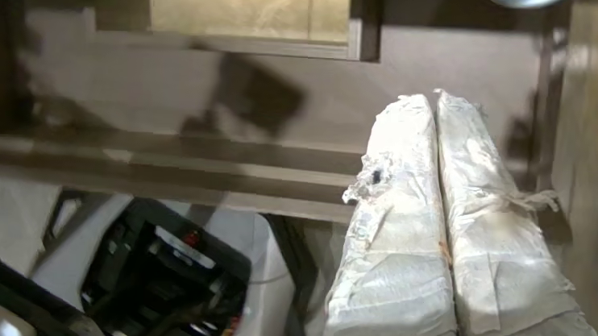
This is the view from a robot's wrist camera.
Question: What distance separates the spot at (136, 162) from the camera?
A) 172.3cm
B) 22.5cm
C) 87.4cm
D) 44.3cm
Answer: C

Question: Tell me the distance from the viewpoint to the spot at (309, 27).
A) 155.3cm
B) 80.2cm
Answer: B

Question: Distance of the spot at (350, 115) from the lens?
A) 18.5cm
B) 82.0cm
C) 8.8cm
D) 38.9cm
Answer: B

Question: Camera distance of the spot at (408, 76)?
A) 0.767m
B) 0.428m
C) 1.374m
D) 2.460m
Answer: A

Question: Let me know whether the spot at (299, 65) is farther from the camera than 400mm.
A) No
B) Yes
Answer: B

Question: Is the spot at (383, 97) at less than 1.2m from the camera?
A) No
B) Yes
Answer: B

